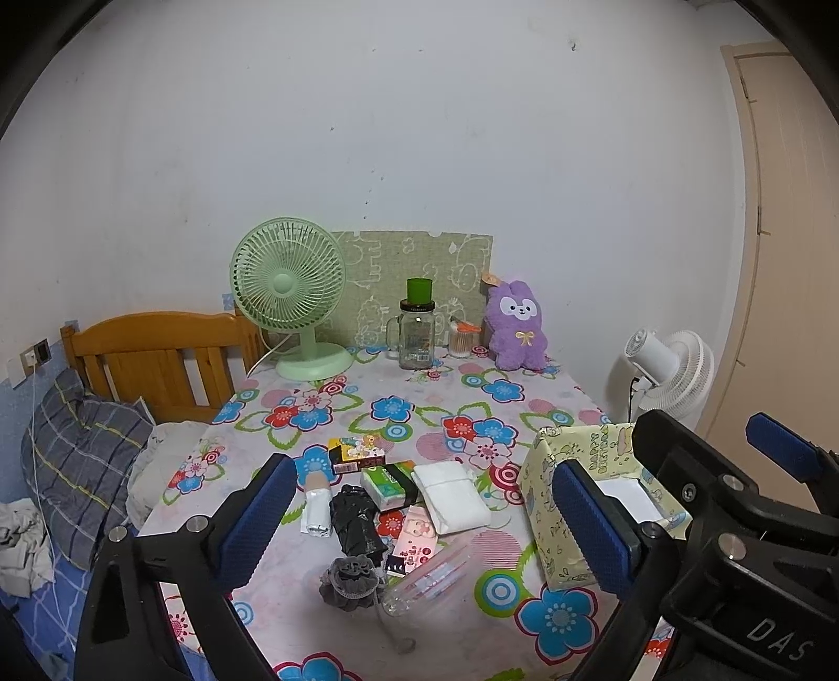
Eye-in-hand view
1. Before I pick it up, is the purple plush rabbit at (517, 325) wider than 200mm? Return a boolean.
false
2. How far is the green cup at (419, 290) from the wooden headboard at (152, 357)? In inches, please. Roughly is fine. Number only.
32
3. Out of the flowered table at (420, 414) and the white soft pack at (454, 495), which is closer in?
white soft pack
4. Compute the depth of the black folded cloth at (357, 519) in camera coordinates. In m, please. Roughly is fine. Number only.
0.30
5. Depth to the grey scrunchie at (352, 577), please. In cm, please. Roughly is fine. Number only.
22
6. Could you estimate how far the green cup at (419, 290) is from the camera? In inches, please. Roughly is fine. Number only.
25
